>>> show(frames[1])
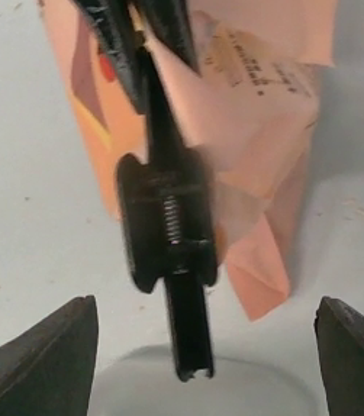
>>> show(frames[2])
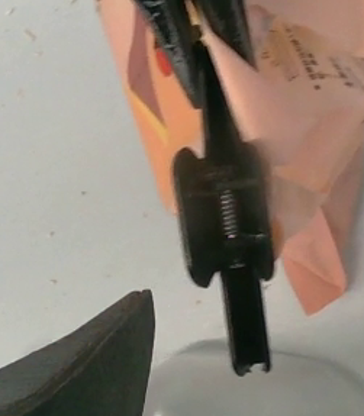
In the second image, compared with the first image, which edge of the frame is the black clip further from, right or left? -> left
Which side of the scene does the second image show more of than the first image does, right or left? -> left
